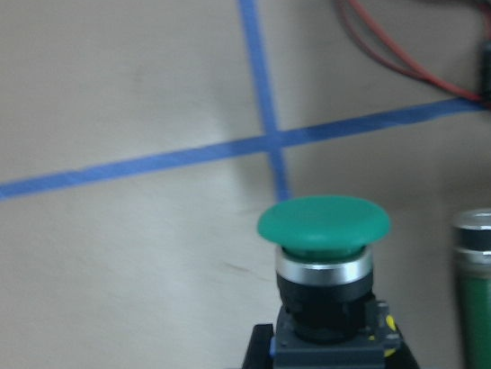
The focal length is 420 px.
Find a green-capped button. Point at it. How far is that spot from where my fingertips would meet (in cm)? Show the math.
Where the fingertips would meet: at (322, 347), depth: about 16.0 cm
Green-capped button: at (316, 228), depth: about 12.9 cm
Forward = object depth - fingertip depth = 12.9 - 16.0 = -3.1 cm
Right of the fingertips: about -0.4 cm
Down from the fingertips: about -4.8 cm
Distance = sqrt(forward^2 + right^2 + down^2) = sqrt((-3.1)^2 + (-0.4)^2 + (-4.8)^2) = 5.7 cm
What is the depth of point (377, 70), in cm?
24.3
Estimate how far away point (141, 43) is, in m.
0.238
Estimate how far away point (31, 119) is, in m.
0.247
